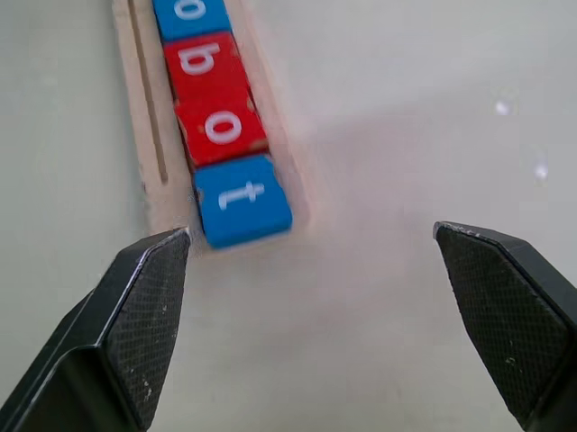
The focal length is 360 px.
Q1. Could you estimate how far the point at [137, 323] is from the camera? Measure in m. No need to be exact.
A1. About 0.07 meters

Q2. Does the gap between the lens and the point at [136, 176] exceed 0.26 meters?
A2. No

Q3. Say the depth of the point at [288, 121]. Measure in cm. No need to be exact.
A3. About 16 centimeters

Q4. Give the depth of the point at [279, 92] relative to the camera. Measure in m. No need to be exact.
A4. About 0.16 meters

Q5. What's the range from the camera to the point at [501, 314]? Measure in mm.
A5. About 72 millimeters

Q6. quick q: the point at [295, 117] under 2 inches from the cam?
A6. No

